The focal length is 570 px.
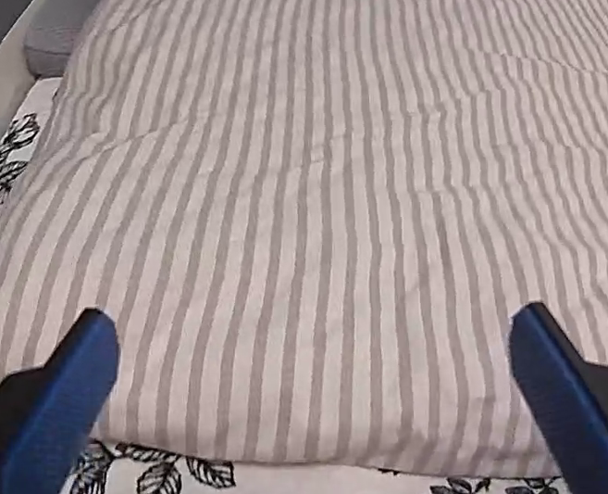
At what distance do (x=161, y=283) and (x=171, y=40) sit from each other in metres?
0.373

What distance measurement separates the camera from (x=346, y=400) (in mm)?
415

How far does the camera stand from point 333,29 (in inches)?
29.32

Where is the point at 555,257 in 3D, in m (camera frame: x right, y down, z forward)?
(0.241, 0.015, 0.511)

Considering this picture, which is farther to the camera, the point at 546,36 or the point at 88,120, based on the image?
the point at 546,36

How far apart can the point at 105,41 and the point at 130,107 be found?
0.442 ft

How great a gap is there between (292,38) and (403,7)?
19.5cm

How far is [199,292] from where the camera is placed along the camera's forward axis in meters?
0.460

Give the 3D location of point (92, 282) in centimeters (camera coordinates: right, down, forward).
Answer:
(-17.0, 3.2, 43.7)

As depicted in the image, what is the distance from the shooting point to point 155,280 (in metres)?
0.457

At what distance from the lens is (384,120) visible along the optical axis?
25.04 inches

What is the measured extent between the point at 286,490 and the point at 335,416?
3.18 inches

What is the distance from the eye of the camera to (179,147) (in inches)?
22.75

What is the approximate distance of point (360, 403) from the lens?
0.413 meters

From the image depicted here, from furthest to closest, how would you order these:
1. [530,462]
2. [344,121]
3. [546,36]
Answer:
[546,36], [344,121], [530,462]

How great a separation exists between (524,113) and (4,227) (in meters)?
0.600

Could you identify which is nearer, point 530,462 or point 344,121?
point 530,462

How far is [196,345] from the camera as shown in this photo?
432mm

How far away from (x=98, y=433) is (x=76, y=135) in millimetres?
327

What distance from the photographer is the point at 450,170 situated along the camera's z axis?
599 millimetres

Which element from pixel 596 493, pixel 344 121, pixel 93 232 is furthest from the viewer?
pixel 344 121

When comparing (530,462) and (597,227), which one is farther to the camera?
(597,227)

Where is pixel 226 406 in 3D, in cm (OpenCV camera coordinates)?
(-5.7, 11.9, 41.1)
